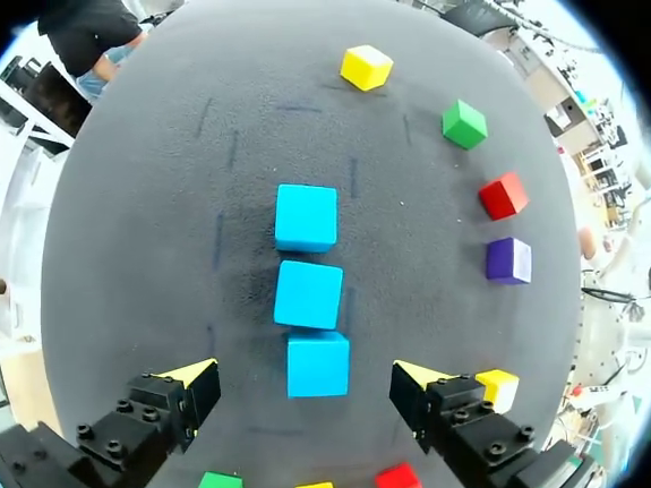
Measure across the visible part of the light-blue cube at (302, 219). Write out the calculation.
Physical span ≈ 3.0 cm
Edges: (275, 219), (336, 219)
Span in pixels = 336 − 275 = 61 px
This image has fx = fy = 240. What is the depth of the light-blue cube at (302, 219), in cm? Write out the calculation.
Distance = focal length × physical span / span in pixels = 240 × 3.0 / 61 = 11.8 cm
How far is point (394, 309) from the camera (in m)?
0.144
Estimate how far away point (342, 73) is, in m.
0.150
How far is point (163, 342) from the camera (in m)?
0.135
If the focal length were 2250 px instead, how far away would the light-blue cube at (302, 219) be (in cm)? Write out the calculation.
Distance = focal length × physical span / span in pixels = 2250 × 3.0 / 61 = 110.7 cm
